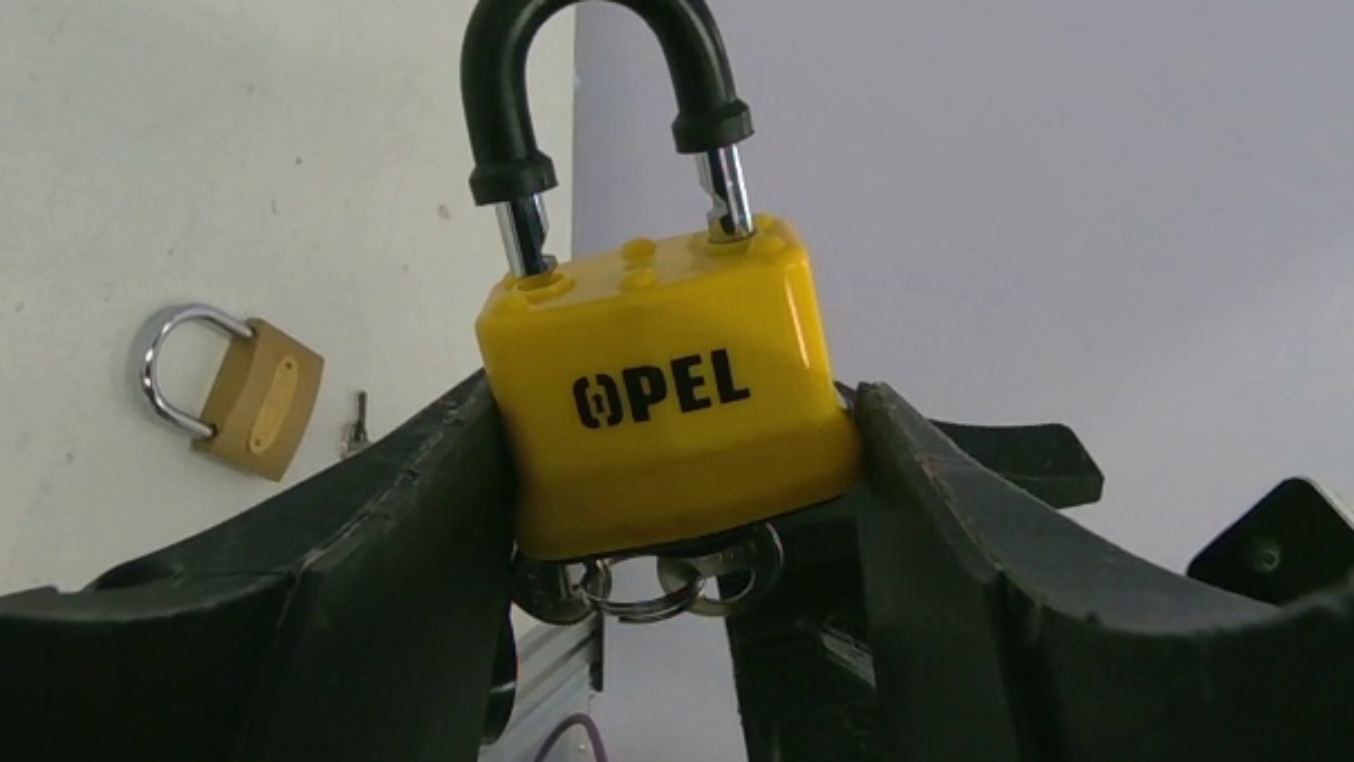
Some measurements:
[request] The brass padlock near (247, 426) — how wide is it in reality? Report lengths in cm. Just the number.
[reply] 6.2
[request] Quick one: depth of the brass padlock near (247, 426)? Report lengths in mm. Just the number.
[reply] 453
